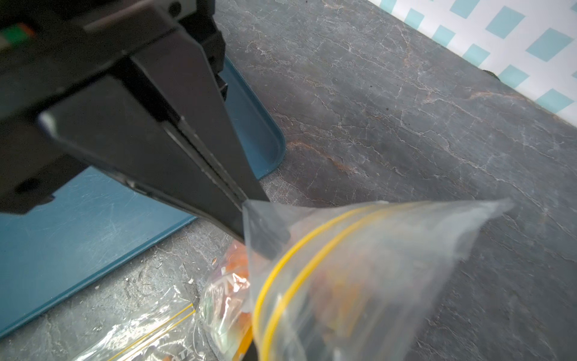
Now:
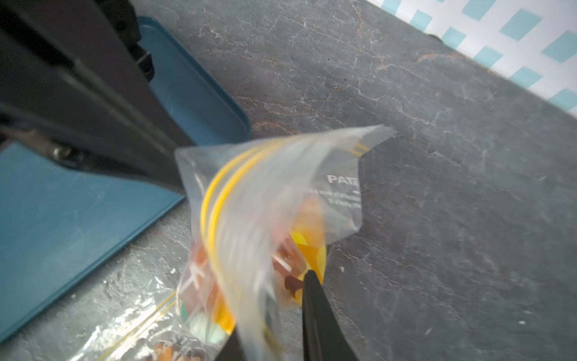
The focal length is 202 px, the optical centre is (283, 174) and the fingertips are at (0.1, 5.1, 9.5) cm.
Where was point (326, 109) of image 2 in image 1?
[364, 137]
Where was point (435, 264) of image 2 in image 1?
[476, 333]
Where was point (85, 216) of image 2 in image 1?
[120, 211]
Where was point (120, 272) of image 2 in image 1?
[141, 272]
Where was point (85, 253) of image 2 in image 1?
[114, 247]
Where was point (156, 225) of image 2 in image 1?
[182, 231]
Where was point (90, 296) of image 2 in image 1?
[111, 291]
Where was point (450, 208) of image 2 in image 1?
[499, 268]
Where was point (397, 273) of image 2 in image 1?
[429, 334]
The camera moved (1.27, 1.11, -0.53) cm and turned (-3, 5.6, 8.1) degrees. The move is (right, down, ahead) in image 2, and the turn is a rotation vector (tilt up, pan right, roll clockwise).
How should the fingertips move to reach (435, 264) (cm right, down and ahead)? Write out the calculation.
In image 1: (476, 333)
Lens distortion: small
Corrected for the turn = (476, 333) rotated by (3, -5.6, -8.1) degrees = (453, 281)
Shift in x = 453 - 435 = 18 px
Pixels from centre = 453 - 283 = 170 px
Depth = (focal length * move right - pixels from centre * move ahead) / shift = (202 * 1.27 - 170 * (-0.53)) / 18 = (256.54 - (-90.1)) / 18 = 346.64 / 18 = 19.3 cm
Right of the camera ≈ 14.5 cm
Down from the camera ≈ 8.0 cm
From the fingertips = (right, down, depth) - fingertips = (14.5, 8.0, 19.3) - (0.1, 5.1, 9.5) = (14.4, 2.9, 9.8) cm
Would closing now pinch that exact spot? no
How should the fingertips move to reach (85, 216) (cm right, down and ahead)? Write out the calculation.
In image 1: (120, 211)
Lens distortion: small
Corrected for the turn = (120, 211) rotated by (3, -5.6, -8.1) degrees = (94, 229)
Shift in y = 229 - 216 = 13 px
Pixels from centre = 229 - 174 = 55 px
Depth = (focal length * move down - pixels from centre * move ahead) / shift = (202 * 1.11 - 55 * (-0.53)) / 13 = (224.22 - (-29.15)) / 13 = 253.37 / 13 = 19.5 cm
Right of the camera ≈ -19.2 cm
Down from the camera ≈ 3.8 cm
From the fingertips = (right, down, depth) - fingertips = (-19.2, 3.8, 19.5) - (0.1, 5.1, 9.5) = (-19.3, -1.3, 10.0) cm
Would closing now pinch that exact spot? no
